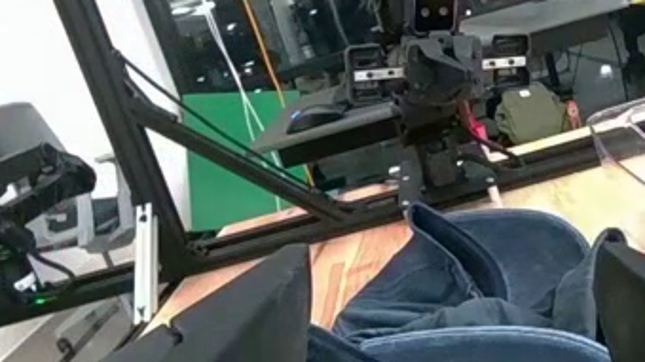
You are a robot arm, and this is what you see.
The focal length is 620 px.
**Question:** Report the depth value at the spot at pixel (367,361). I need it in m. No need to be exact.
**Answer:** around 0.29m

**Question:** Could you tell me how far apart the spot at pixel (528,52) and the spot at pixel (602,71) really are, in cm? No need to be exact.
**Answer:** around 344cm

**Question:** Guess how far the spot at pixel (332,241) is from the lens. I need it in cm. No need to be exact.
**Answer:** around 79cm

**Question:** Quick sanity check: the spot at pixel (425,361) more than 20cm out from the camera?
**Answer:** yes

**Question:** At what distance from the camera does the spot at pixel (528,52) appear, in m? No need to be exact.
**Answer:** around 0.59m

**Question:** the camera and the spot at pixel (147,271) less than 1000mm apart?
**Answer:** yes

